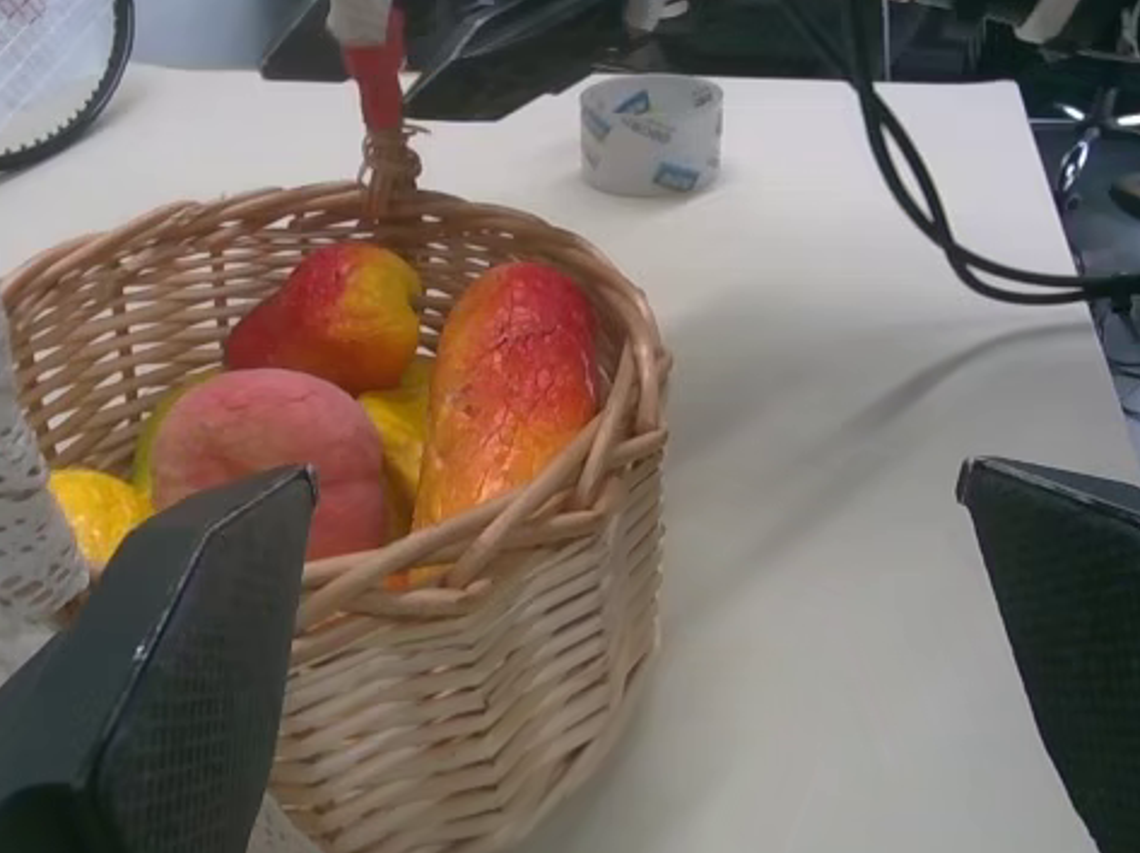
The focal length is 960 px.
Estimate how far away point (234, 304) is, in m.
0.324
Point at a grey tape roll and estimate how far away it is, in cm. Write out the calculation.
Position in the image: (651, 131)
Opposite edges: (582, 136), (721, 136)
Size in the image = 721 - 582 = 139 px
Physical size ≈ 8.2 cm
Distance from the camera = focal length · physical size / size in the image = 960 · 8.2 / 139 = 56.6 cm
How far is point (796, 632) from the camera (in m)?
0.291
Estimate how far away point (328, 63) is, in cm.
29.8
